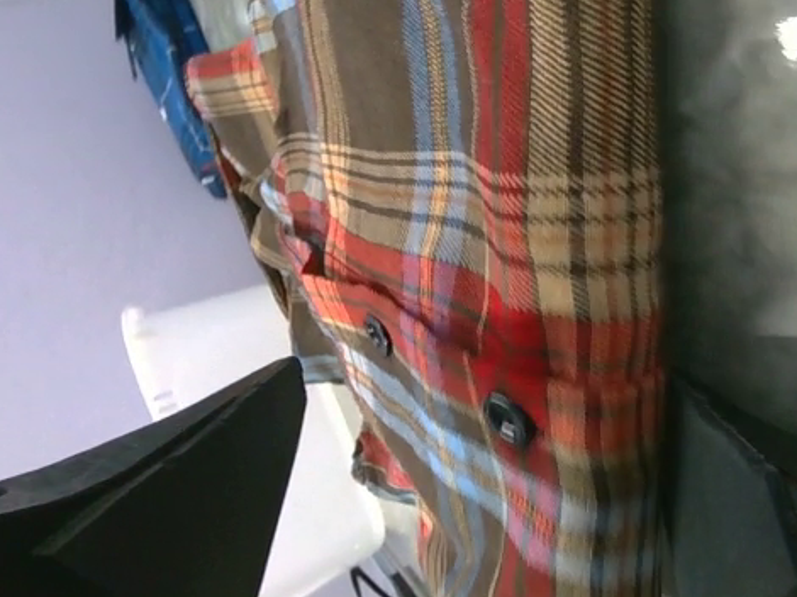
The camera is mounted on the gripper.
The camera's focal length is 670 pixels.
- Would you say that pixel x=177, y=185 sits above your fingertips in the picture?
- Yep
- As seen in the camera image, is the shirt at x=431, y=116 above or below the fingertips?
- Above
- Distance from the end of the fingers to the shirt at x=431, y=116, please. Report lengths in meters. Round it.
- About 0.06 meters
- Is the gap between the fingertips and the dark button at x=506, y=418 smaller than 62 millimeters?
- Yep
